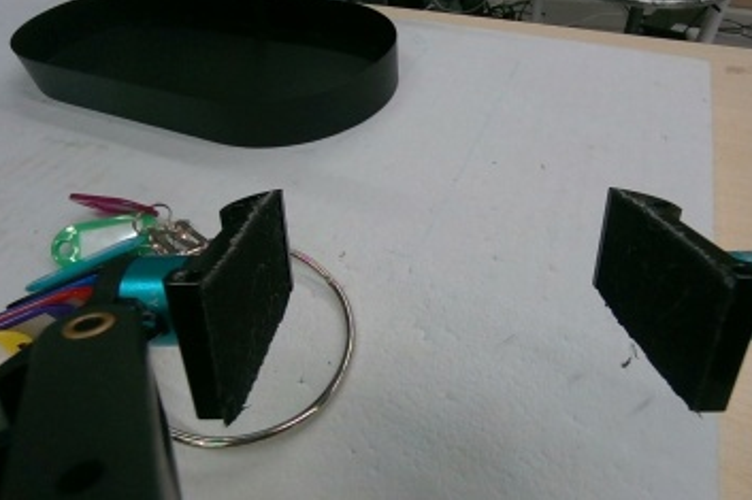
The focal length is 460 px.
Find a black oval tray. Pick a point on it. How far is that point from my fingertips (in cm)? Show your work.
Where the fingertips would meet: pixel (443, 271), depth: about 11.2 cm
Black oval tray: pixel (254, 69), depth: about 34.2 cm
Forward = object depth - fingertip depth = 34.2 - 11.2 = 23.0 cm
Right of the fingertips: about -12.2 cm
Down from the fingertips: about -13.6 cm
Distance = sqrt(forward^2 + right^2 + down^2) = sqrt(23.0^2 + (-12.2)^2 + (-13.6)^2) = 29.4 cm
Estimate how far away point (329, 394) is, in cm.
16.2
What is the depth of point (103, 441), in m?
0.050
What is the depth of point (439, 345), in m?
0.175
